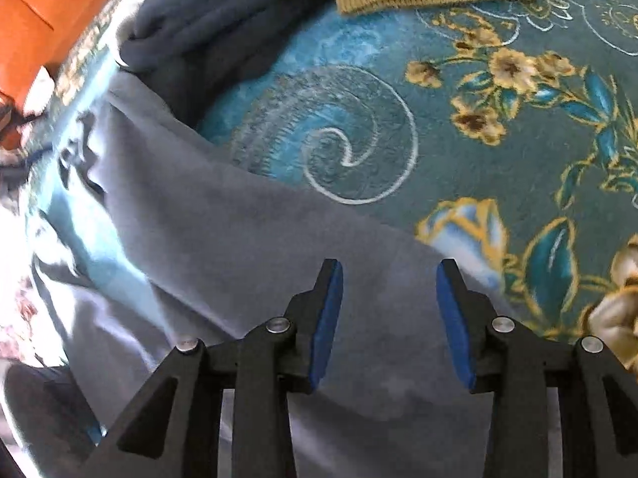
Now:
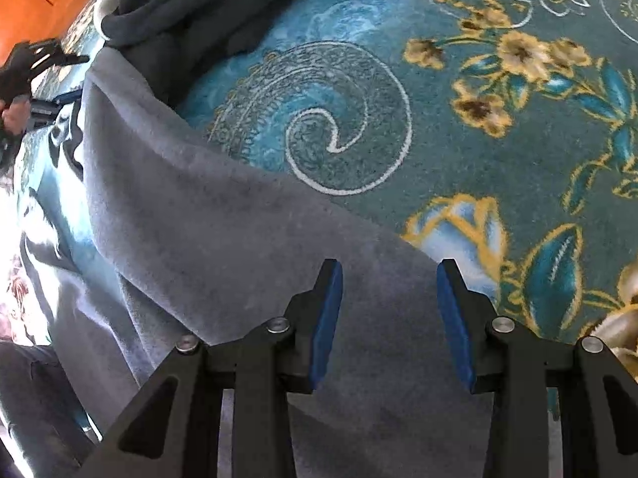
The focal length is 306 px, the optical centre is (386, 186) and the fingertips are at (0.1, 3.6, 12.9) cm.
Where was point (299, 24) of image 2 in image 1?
[307, 49]
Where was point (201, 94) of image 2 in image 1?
[218, 116]
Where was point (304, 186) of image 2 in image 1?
[324, 197]
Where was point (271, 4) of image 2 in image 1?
[280, 31]
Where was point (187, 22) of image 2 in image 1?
[202, 48]
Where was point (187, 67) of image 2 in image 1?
[203, 91]
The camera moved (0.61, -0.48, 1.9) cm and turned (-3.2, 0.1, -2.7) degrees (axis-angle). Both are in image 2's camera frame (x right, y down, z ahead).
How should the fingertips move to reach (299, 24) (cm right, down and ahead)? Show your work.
In image 1: (307, 49)
Lens distortion: too large to triangulate
Estimated depth ≈ 18.9 cm
Right of the camera ≈ -6.2 cm
Down from the camera ≈ -11.5 cm
Offset = (right, down, depth) - fingertips = (-6.2, -11.5, 18.9) - (0.1, 3.6, 12.9) = (-6.3, -15.1, 6.0) cm
Is that point where the fingertips would close? no
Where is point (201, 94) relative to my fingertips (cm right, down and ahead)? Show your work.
In image 1: (218, 116)
Lens distortion: too large to triangulate
Estimated depth ≈ 19.3 cm
Right of the camera ≈ -14.1 cm
Down from the camera ≈ -7.0 cm
Offset = (right, down, depth) - fingertips = (-14.1, -7.0, 19.3) - (0.1, 3.6, 12.9) = (-14.2, -10.6, 6.4) cm
Is that point where the fingertips would close? no
